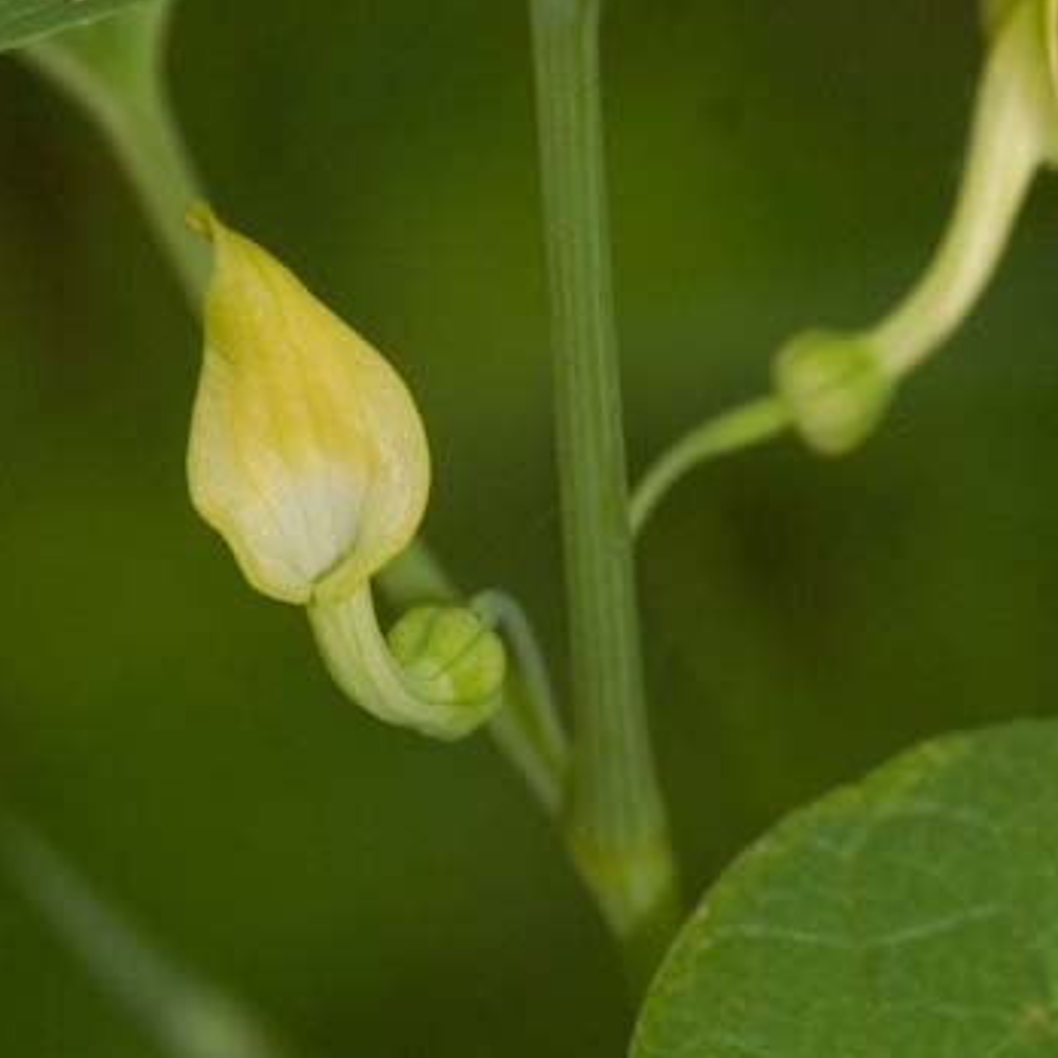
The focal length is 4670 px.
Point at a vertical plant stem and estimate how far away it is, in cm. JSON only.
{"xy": [597, 494], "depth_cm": 21.8}
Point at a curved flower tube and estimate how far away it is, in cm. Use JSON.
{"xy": [986, 196], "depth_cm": 23.5}
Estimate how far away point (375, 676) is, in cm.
21.4
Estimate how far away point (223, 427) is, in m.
0.205
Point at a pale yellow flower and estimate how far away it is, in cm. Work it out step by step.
Location: (299, 433)
Edges: (211, 211), (351, 591)
Span in pixels = sqrt((351 - 211)**2 + (591 - 211)**2) = 405 px
Physical span ~ 1.8 cm
Depth = focal length * physical span / span in pixels = 4670 * 1.8 / 405 = 20.8 cm
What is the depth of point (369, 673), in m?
0.214
